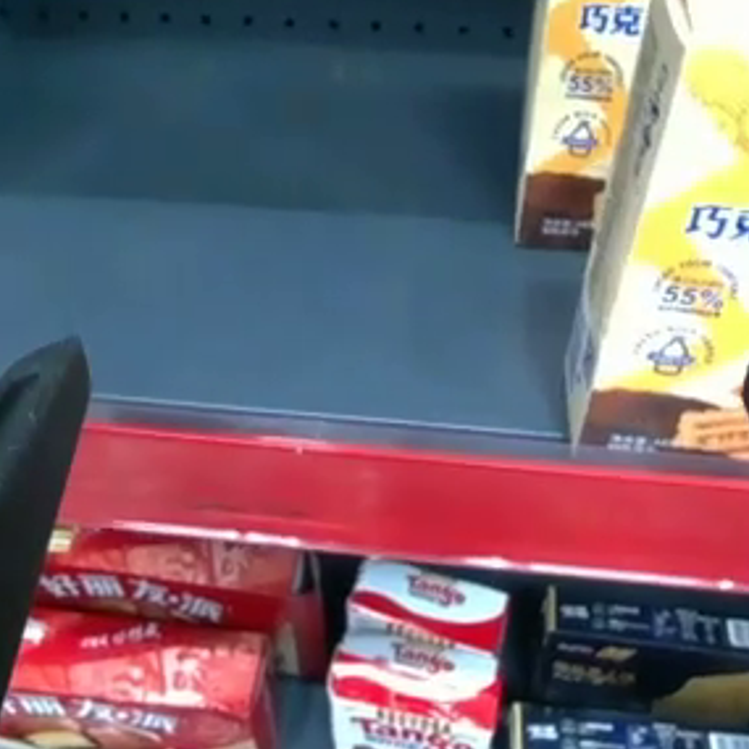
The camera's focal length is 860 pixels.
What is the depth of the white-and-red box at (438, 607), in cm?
54.9
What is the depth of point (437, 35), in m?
0.478
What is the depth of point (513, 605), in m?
0.637
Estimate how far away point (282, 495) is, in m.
0.291
